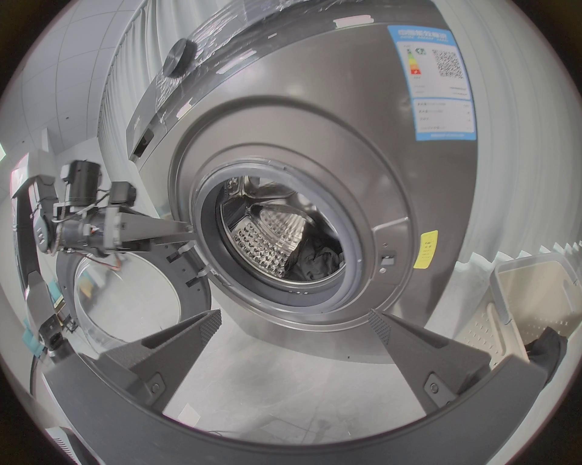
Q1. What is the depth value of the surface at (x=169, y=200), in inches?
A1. 10.9 inches

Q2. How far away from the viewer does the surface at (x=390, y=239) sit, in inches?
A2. 6.6 inches

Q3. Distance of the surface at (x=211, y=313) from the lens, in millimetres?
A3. 84 millimetres

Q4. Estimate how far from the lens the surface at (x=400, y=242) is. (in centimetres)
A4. 16.3 centimetres

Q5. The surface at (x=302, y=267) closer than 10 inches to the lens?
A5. No

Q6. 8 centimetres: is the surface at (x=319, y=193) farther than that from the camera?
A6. Yes

